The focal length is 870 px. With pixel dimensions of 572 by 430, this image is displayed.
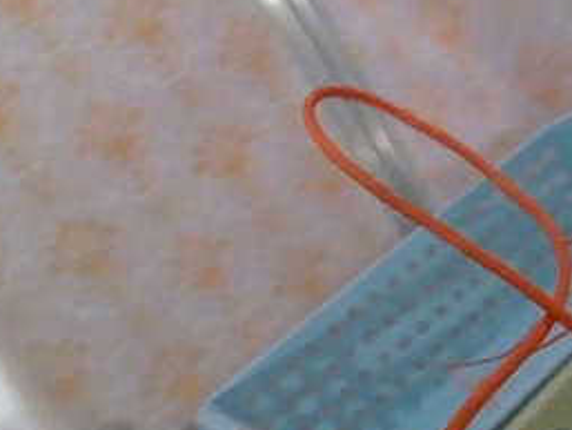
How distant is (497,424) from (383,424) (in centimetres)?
21.5

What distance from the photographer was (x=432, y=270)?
490 millimetres

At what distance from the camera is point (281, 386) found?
0.451m

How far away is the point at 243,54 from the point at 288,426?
1.304 feet

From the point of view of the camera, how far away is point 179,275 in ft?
2.375

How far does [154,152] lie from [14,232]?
0.412 feet

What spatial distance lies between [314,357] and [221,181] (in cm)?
31.1

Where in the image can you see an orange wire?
[555,304]

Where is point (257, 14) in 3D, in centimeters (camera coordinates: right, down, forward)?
(-2.3, -16.8, 76.9)

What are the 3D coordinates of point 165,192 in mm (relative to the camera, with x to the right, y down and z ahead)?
(-95, -16, 725)

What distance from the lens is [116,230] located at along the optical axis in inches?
27.80

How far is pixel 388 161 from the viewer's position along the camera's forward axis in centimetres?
78.9

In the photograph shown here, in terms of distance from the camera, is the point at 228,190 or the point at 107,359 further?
the point at 228,190

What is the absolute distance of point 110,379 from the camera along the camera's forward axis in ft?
2.280

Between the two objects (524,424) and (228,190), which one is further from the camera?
(228,190)

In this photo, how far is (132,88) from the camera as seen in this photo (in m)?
0.720

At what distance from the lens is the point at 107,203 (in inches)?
27.77

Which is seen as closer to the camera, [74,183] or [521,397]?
[521,397]
